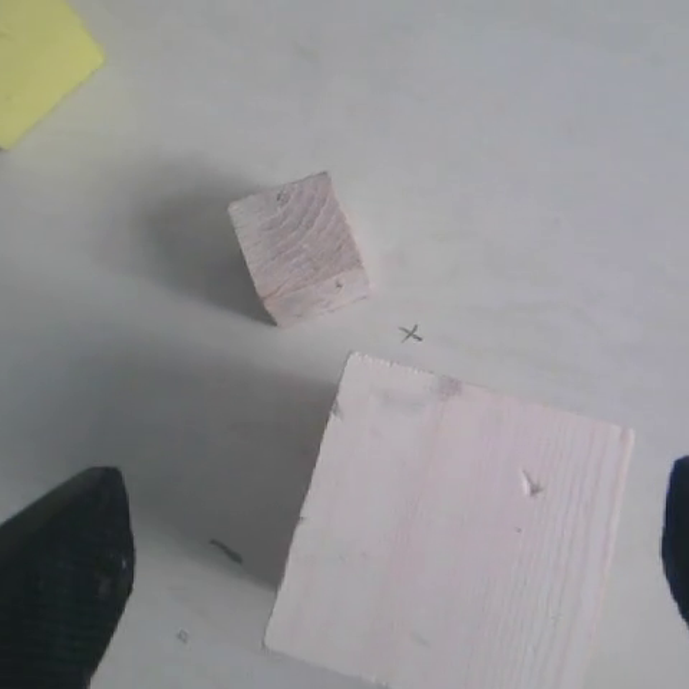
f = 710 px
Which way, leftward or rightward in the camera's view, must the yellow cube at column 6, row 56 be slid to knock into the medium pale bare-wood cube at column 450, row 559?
rightward
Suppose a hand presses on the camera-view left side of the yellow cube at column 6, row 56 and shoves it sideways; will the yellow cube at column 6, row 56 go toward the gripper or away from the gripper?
toward the gripper
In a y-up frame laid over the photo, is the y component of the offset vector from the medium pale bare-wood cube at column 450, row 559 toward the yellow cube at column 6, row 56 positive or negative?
positive
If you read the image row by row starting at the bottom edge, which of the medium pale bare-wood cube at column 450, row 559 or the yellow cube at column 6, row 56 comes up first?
the medium pale bare-wood cube
